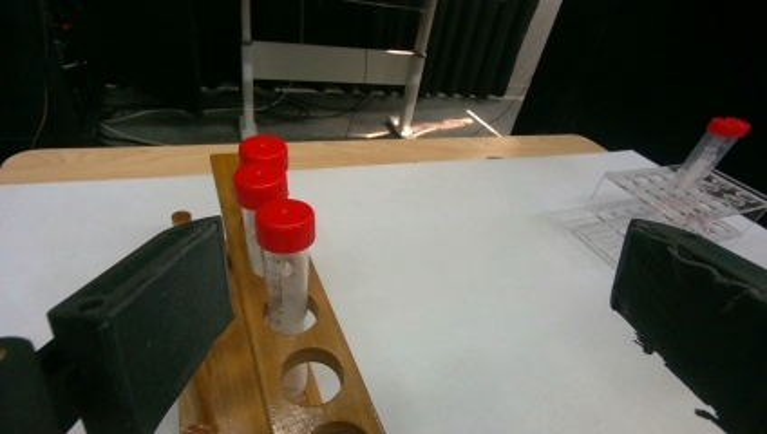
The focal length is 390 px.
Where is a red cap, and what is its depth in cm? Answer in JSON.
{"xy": [286, 214], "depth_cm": 13.6}
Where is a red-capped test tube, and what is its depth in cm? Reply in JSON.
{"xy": [259, 179], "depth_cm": 15.1}
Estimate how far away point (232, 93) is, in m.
2.042
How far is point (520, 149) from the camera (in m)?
0.604
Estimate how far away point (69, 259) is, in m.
0.267
